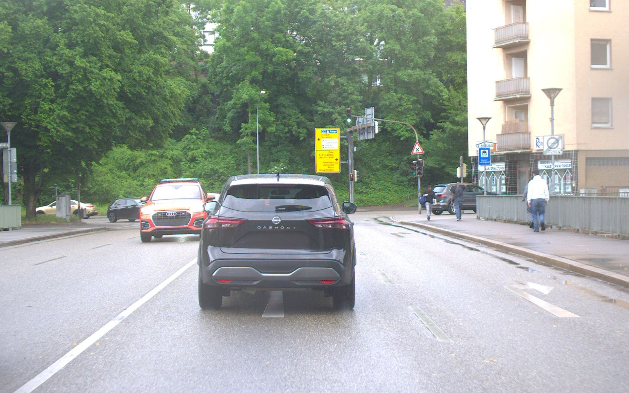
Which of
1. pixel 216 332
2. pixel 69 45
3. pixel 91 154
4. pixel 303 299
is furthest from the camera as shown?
pixel 91 154

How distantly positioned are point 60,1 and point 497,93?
24.4m

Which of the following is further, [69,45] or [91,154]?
[91,154]

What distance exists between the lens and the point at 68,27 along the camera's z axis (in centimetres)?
5680

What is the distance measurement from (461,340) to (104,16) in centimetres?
4533

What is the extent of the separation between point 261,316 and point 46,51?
141ft

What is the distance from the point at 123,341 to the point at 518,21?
5327cm

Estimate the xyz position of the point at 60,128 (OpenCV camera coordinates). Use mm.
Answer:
(-11732, -2984, 52345)

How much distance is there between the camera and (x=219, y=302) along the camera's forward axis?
12.2 metres

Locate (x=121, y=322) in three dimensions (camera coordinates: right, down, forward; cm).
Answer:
(-200, 136, 1177)

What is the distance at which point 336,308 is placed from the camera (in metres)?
13.4

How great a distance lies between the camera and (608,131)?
55.2 meters

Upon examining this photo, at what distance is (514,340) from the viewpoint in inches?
420

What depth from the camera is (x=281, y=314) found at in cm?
1251

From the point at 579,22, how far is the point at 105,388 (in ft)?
165

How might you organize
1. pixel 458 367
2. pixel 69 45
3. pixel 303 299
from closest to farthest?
pixel 458 367, pixel 303 299, pixel 69 45

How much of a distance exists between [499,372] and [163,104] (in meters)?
49.7

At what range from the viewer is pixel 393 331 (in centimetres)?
1132

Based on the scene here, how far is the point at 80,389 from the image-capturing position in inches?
316

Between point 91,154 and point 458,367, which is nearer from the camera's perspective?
point 458,367

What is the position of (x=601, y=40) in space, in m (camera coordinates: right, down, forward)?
(14.18, -7.39, 55.00)

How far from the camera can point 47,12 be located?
5424 centimetres

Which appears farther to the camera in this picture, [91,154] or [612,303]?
[91,154]
